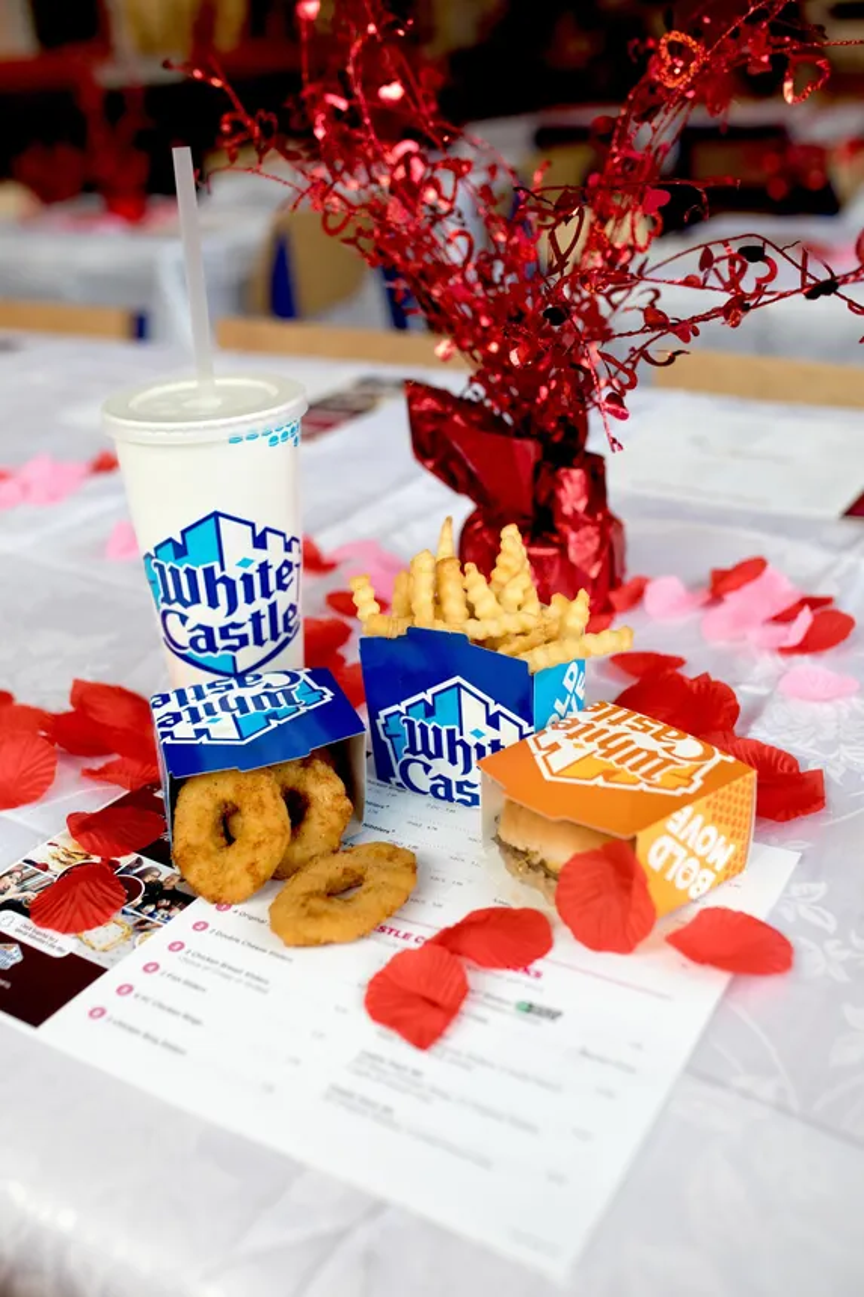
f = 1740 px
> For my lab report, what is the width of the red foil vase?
About 92 millimetres
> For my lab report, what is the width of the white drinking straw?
About 7 millimetres
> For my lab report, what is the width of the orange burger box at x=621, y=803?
About 75 millimetres
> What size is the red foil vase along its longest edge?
About 141 millimetres
